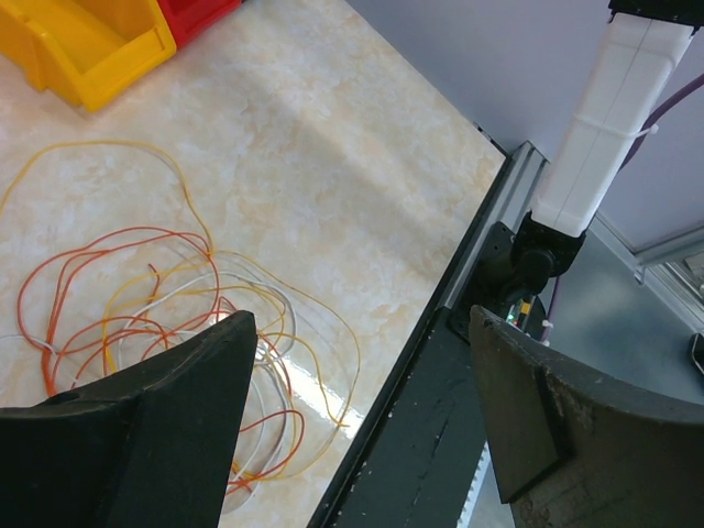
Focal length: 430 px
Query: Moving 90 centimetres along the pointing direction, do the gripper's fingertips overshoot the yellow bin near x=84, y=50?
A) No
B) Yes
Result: B
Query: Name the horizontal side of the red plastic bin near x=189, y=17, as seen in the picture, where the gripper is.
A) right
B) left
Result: A
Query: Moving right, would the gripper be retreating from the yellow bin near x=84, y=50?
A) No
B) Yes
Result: B
